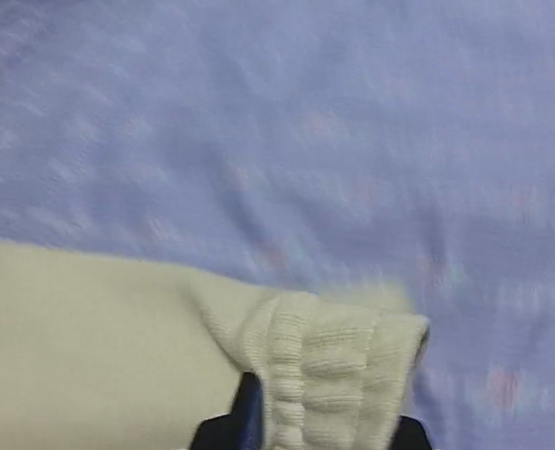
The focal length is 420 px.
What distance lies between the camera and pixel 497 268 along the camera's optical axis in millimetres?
184

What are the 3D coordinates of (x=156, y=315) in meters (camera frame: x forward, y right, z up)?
(0.158, -0.048, -0.035)

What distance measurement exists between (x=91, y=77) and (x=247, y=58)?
0.22 metres

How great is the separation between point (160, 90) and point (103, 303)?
0.842 ft

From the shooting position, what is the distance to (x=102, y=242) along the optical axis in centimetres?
27.2

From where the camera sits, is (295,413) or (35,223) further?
(35,223)

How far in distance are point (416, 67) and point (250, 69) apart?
0.14 m

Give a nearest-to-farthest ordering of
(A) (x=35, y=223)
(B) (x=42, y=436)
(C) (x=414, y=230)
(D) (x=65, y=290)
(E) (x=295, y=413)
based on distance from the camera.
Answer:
(E) (x=295, y=413) → (B) (x=42, y=436) → (D) (x=65, y=290) → (C) (x=414, y=230) → (A) (x=35, y=223)

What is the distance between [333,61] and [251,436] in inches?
11.76

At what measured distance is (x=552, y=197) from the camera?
7.73 inches

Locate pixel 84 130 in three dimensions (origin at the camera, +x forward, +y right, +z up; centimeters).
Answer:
(37.5, -19.1, 9.7)

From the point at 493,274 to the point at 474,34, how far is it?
23.3 cm

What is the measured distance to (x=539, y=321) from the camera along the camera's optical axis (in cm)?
16.2

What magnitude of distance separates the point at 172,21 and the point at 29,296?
1.335ft

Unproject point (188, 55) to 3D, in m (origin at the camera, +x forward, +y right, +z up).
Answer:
(0.395, -0.092, 0.174)

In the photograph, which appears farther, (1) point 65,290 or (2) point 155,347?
(1) point 65,290

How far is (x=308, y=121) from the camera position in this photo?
28.0 cm

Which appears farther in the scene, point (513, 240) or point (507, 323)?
point (513, 240)

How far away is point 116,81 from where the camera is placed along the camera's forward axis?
0.42 meters

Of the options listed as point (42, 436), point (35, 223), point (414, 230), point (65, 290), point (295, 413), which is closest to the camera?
point (295, 413)

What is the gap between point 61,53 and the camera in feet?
1.88

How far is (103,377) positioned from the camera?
0.495 feet

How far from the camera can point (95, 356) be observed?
157 mm
